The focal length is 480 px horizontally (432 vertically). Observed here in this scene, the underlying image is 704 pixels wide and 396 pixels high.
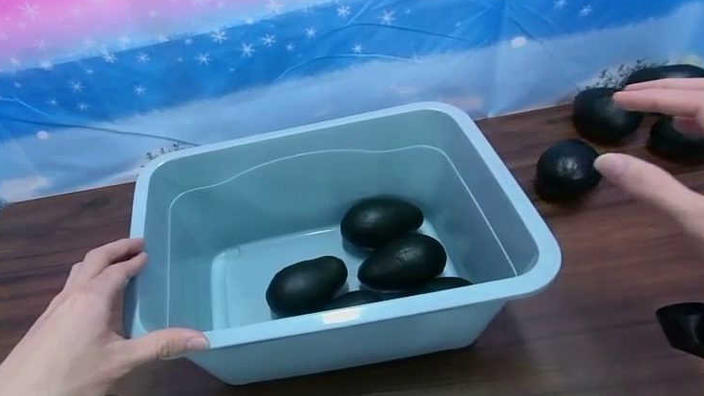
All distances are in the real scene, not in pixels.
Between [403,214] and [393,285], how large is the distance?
9.1 cm

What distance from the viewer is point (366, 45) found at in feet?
2.013

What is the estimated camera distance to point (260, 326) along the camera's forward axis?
327 millimetres

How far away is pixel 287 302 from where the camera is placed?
480 mm

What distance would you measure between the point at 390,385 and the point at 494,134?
1.221 feet

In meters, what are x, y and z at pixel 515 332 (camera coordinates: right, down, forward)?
(0.156, 0.146, 0.509)

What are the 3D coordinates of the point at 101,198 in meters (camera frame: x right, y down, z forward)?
(-0.366, 0.001, 0.651)

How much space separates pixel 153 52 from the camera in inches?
20.93

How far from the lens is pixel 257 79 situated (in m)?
0.604

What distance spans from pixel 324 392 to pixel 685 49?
68.4cm

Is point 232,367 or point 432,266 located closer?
point 232,367

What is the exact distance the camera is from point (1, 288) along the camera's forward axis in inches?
21.70

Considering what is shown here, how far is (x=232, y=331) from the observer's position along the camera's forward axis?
323 mm

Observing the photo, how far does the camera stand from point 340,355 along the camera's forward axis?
16.73 inches

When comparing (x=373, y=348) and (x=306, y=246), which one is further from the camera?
(x=306, y=246)

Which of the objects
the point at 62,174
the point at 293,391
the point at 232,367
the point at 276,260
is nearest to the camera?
the point at 232,367

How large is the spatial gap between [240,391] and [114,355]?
0.224 m

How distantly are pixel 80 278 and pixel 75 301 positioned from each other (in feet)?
0.108

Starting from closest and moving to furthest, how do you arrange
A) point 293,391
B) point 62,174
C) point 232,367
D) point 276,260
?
point 232,367 → point 293,391 → point 276,260 → point 62,174

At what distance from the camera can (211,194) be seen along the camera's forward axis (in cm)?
56.5

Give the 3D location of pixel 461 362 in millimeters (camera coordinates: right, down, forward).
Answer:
(102, 176, 492)

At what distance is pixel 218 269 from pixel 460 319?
27.9 cm

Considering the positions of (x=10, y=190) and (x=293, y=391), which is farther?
(x=10, y=190)
